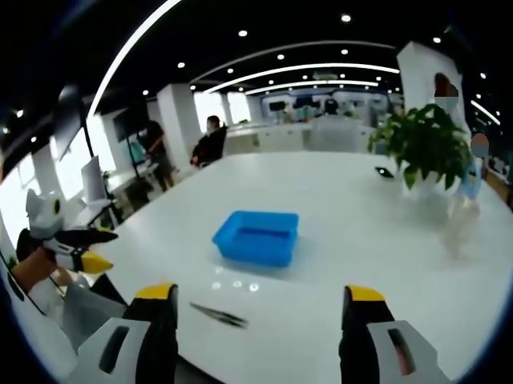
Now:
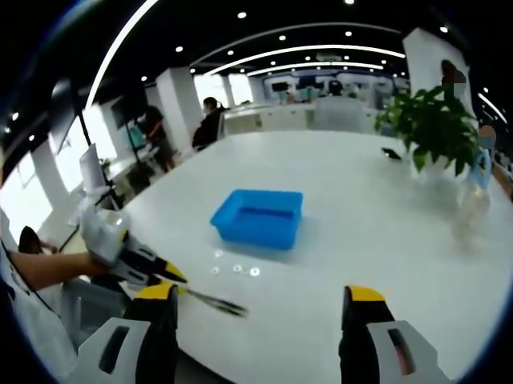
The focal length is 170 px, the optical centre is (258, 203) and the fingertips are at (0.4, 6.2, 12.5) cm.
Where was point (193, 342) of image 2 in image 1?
[194, 349]
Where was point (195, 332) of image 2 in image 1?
[196, 341]
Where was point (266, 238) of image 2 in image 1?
[264, 256]
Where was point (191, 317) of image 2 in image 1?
[192, 327]
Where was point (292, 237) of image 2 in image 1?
[288, 255]
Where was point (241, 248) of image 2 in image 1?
[241, 265]
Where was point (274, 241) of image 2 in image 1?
[271, 259]
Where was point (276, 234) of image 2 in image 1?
[273, 252]
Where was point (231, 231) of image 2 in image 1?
[231, 249]
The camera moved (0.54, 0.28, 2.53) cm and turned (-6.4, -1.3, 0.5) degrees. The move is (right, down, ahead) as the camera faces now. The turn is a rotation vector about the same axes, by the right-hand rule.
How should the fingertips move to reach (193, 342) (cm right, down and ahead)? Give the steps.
In image 1: (194, 349)
Lens distortion: too large to triangulate
Depth by eye ≈ 18.3 cm
Right of the camera ≈ -10.1 cm
Down from the camera ≈ 21.4 cm
Offset = (right, down, depth) - fingertips = (-10.1, 21.4, 18.3) - (0.4, 6.2, 12.5) = (-10.5, 15.2, 5.8) cm
If I closed now, would that point be between the fingertips? no
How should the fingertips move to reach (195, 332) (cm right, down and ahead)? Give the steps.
In image 1: (196, 341)
Lens distortion: too large to triangulate
Depth by eye ≈ 19.7 cm
Right of the camera ≈ -10.0 cm
Down from the camera ≈ 20.3 cm
Offset = (right, down, depth) - fingertips = (-10.0, 20.3, 19.7) - (0.4, 6.2, 12.5) = (-10.4, 14.1, 7.2) cm
If I closed now, would that point be between the fingertips? no
